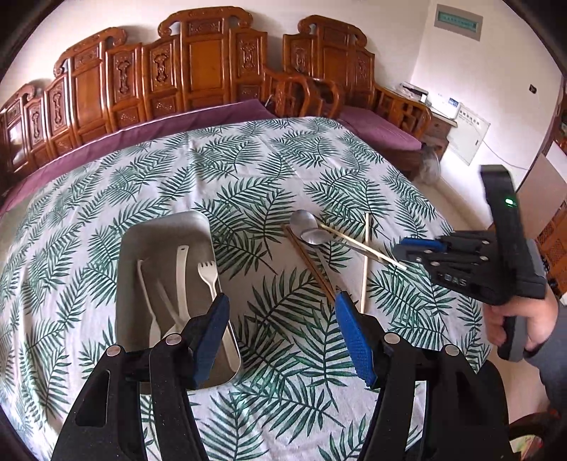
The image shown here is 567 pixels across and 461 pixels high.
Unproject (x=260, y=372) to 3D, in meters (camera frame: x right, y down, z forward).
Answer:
(-0.025, 0.140, 0.203)

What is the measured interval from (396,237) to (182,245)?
0.348 metres

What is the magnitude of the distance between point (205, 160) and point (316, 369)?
44.3 centimetres

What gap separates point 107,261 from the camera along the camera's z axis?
0.257 m

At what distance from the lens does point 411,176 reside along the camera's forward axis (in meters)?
1.162

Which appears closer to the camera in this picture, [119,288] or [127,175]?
[119,288]

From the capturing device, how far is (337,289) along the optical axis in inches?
10.85

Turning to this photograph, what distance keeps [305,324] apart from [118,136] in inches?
46.10

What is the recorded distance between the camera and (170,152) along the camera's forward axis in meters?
0.455

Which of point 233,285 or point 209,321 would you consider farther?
point 233,285

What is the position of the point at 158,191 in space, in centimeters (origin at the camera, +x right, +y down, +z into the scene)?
(-23.9, -9.5, 36.1)

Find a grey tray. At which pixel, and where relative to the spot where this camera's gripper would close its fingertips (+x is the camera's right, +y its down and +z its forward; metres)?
[166,226], offset (-0.156, -0.055, 0.132)

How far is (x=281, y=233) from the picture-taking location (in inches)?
12.86

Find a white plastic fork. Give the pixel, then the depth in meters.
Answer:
(209, 273), 0.247 meters

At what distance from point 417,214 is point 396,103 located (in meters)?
1.163

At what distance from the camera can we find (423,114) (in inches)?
36.35

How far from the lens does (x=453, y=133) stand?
1.175 metres

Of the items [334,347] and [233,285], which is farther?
[233,285]

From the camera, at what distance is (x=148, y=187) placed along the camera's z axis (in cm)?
36.8

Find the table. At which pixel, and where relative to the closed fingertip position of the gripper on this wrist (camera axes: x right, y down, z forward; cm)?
(247, 170), offset (-7.2, -17.7, 29.0)
